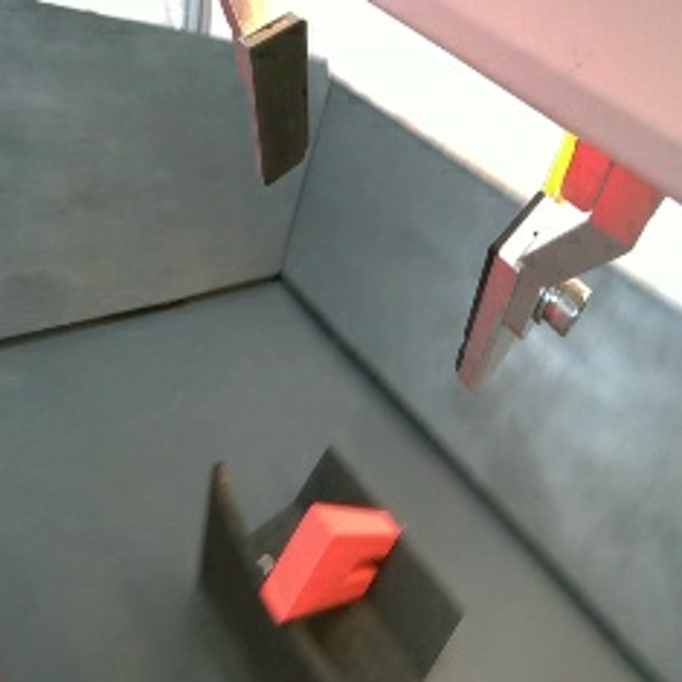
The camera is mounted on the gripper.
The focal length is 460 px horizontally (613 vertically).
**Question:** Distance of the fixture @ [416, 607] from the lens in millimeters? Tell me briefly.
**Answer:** Depth: 277 millimeters.

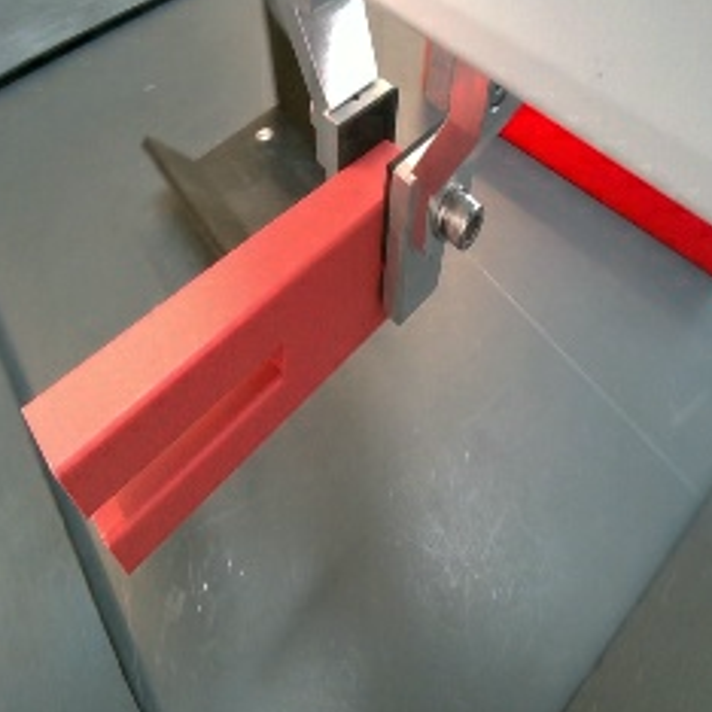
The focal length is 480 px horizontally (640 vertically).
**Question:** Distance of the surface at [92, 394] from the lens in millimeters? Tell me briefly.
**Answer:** Depth: 96 millimeters.

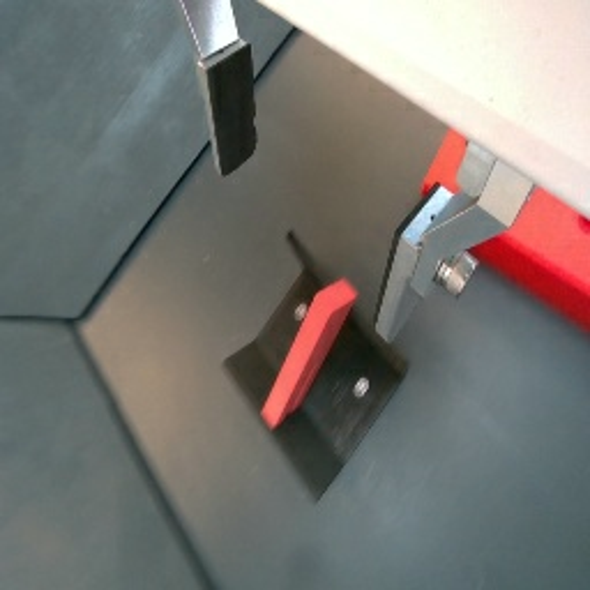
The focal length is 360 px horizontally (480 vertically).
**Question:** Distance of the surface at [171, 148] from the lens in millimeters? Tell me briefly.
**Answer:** Depth: 399 millimeters.

